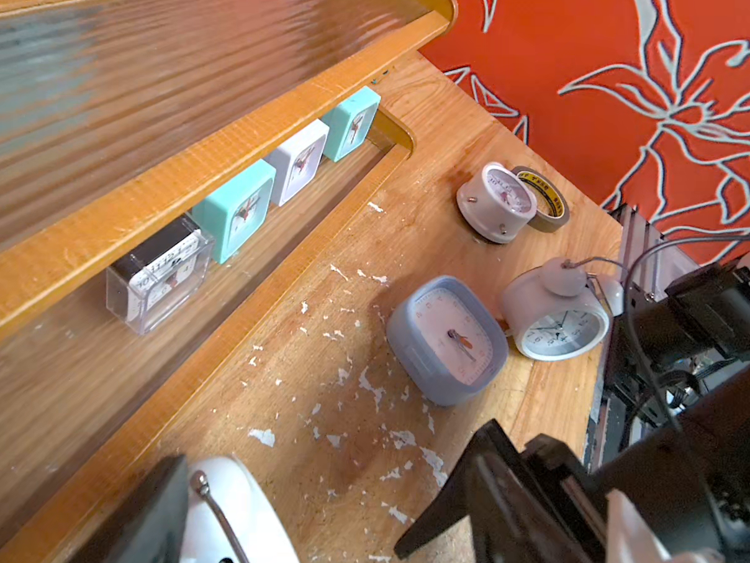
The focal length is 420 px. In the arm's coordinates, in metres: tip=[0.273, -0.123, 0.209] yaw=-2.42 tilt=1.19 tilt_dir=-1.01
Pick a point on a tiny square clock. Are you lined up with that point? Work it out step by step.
Tiny square clock: at (231, 214)
Where the gripper would land if lowered vertically: (224, 535)
Gap right in the image ≈ -0.019 m
Gap up in the image ≈ 0.171 m
Image right, in the arm's axes = (cos(yaw), sin(yaw)) = (cos(-2.42), sin(-2.42)) = (-0.751, -0.661)
Image up, in the arm's axes = (-sin(yaw), cos(yaw)) = (0.661, -0.751)
Move = gap right * image right + gap up * image up = -0.019 * (-0.751, -0.661) + 0.171 * (0.661, -0.751) = (0.127, -0.116) m
New position = tip + move = (0.273, -0.123) + (0.127, -0.116) = (0.400, -0.239) m
Distance to move = sqrt(0.127^2 + (-0.116)^2) = 0.172 m
Lined up (within 0.02 m)? 0.172 >= 0.02, so no
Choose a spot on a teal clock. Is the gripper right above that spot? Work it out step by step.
Teal clock: at (351, 118)
Where the gripper would land if lowered vertically: (224, 535)
Gap right in the image ≈ 0.078 m
Gap up in the image ≈ 0.320 m
Image right, in the arm's axes = (cos(yaw), sin(yaw)) = (cos(-2.42), sin(-2.42)) = (-0.751, -0.661)
Image up, in the arm's axes = (-sin(yaw), cos(yaw)) = (0.661, -0.751)
Move = gap right * image right + gap up * image up = 0.078 * (-0.751, -0.661) + 0.320 * (0.661, -0.751) = (0.153, -0.292) m
New position = tip + move = (0.273, -0.123) + (0.153, -0.292) = (0.426, -0.415) m
Distance to move = sqrt(0.153^2 + (-0.292)^2) = 0.330 m
Lined up (within 0.02 m)? 0.330 >= 0.02, so no
